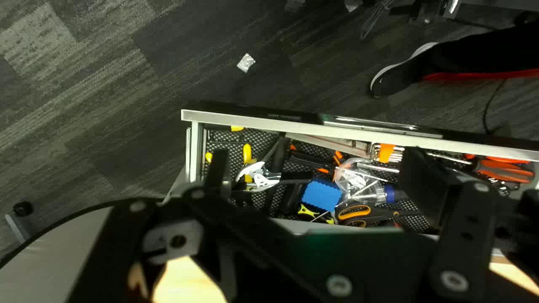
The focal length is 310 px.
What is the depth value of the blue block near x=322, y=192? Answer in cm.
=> 55.0 centimetres.
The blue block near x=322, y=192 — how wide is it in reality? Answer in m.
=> 0.063 metres.
